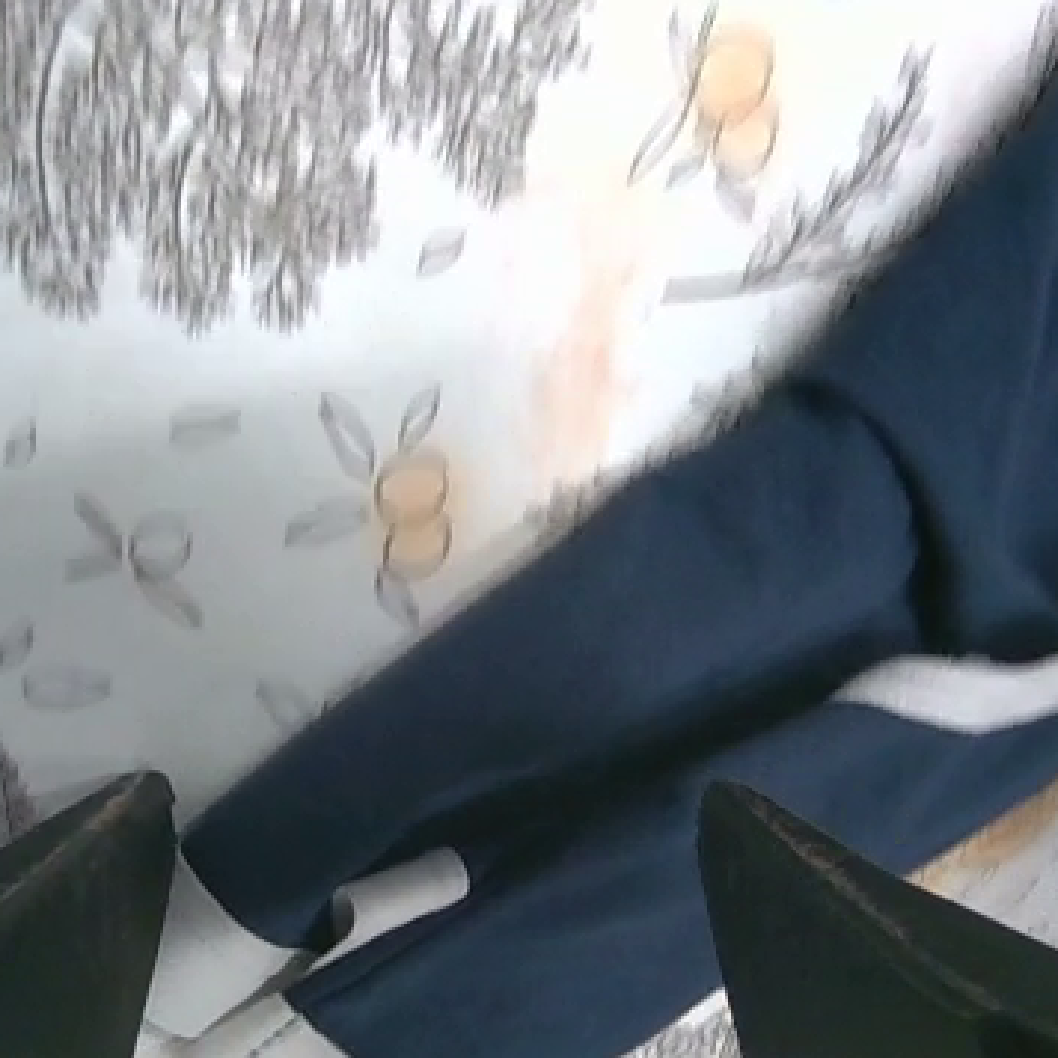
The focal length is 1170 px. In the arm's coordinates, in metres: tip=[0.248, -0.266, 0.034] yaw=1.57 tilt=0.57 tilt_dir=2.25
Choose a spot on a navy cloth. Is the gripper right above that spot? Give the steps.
Navy cloth: pixel (904, 497)
Going straight down, the gripper lands at: (418, 788)
Gap right in the image ≈ 0.072 m
Gap up in the image ≈ 0.030 m
Image right, in the arm's axes = (cos(yaw), sin(yaw)) = (cos(1.57), sin(1.57)) = (0.001, 1.000)
Image up, in the arm's axes = (-sin(yaw), cos(yaw)) = (-1.000, 0.001)
Move = gap right * image right + gap up * image up = 0.072 * (0.001, 1.000) + 0.030 * (-1.000, 0.001) = (-0.030, 0.072) m
New position = tip + move = (0.248, -0.266) + (-0.030, 0.072) = (0.218, -0.194) m
Distance to move = sqrt((-0.030)^2 + 0.072^2) = 0.078 m
Lined up (within 0.02 m)? 0.078 >= 0.02, so no
